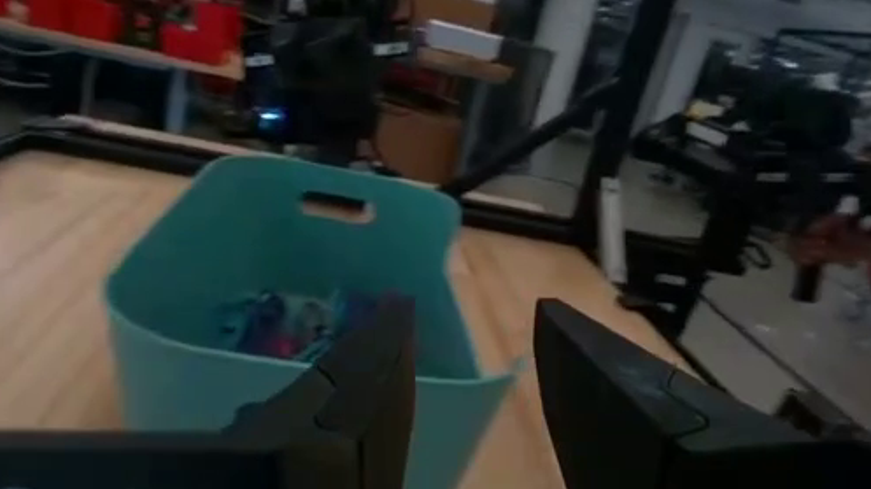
**Question:** How far ahead of your fingertips is the bin at pixel (237, 240), counting only the way the gripper faces in inches?
**Answer:** 11.8 inches

